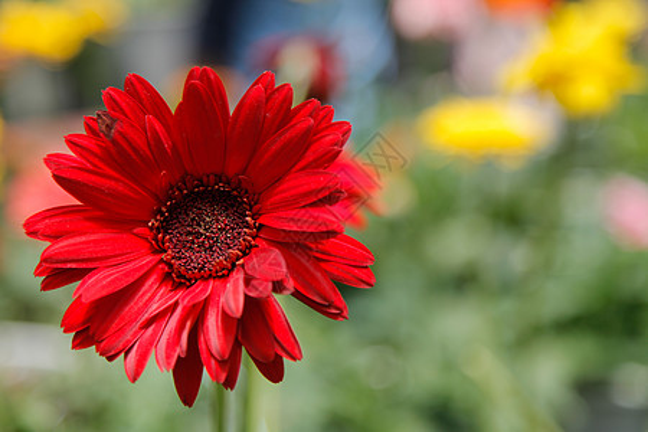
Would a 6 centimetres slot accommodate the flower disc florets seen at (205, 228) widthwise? yes
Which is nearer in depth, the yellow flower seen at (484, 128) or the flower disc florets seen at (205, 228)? flower disc florets
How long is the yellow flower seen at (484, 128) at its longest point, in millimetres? 86
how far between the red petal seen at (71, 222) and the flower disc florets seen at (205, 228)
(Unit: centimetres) 4.6
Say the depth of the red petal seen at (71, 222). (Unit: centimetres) 27.3
